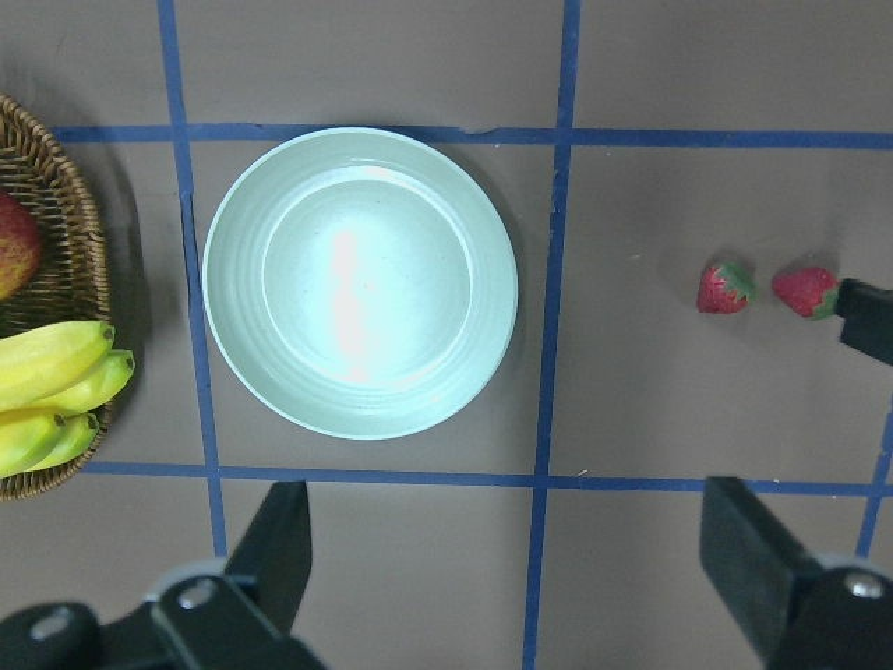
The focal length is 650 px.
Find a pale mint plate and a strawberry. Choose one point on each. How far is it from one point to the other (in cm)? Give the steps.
Pale mint plate: at (360, 275), depth ~ 42.2 cm
Strawberry: at (727, 285), depth ~ 39.4 cm
Gap across the image ~ 22.6 cm
Depth gap = 42.2 - 39.4 = 2.8 cm
Total distance = sqrt(gap across the image**2 + depth gap**2) = sqrt(22.6**2 + 2.8**2) = 22.8 cm
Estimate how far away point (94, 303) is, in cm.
40.8
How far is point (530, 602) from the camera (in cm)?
49.8
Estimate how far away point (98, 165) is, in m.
0.41
